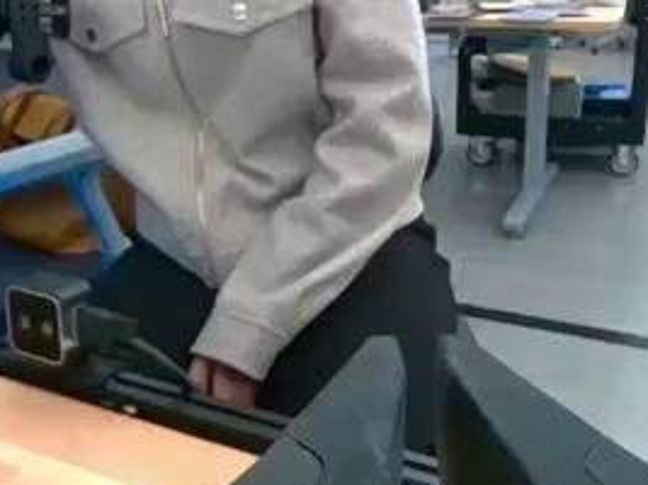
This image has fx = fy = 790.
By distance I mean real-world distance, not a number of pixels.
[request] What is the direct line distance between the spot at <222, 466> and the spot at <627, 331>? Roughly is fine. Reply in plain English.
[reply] In the real scene, the spot at <222, 466> and the spot at <627, 331> are separated by 176 cm, point to point.
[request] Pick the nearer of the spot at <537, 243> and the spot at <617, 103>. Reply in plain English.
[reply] Weighing the spot at <537, 243> against the spot at <617, 103> for camera distance, the nearer is the spot at <537, 243>.
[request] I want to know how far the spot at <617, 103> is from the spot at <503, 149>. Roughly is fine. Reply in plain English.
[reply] The estimated distance from the spot at <503, 149> to the spot at <617, 103> is 50 cm.
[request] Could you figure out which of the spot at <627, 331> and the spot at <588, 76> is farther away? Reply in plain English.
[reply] For the spot at <627, 331> versus the spot at <588, 76>, the deeper object is the spot at <588, 76>.
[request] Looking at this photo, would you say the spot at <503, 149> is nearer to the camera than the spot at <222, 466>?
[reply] Nope.
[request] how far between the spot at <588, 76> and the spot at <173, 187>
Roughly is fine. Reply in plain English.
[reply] Between the spot at <588, 76> and the spot at <173, 187>, the distance is 275 cm.
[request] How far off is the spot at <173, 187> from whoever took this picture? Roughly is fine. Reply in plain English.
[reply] The spot at <173, 187> has a depth from the camera of 70 cm.
